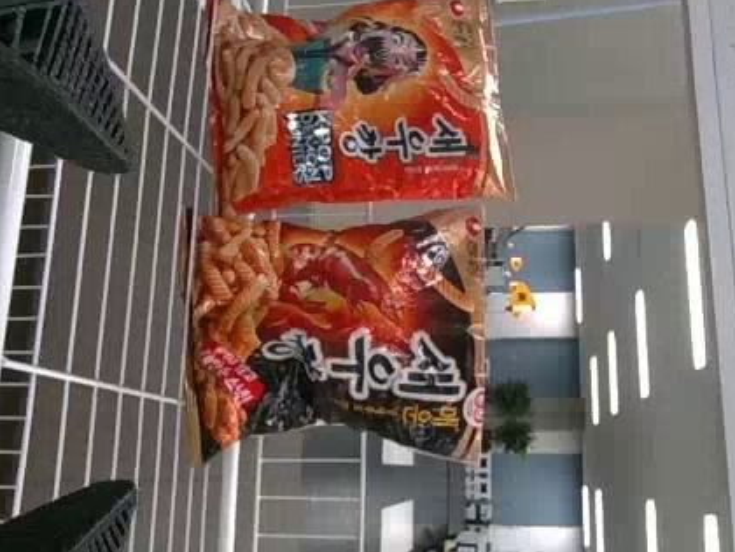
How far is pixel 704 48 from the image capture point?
51.8 centimetres

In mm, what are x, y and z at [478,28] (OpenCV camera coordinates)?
(82, -181, 517)

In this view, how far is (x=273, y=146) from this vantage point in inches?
20.06

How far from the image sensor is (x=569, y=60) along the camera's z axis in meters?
1.642

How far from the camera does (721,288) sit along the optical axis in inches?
18.37

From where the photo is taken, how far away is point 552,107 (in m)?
1.622

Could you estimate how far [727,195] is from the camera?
485mm

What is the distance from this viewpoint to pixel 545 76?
5.395ft

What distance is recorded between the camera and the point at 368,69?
0.510m

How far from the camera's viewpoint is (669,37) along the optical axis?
5.270ft
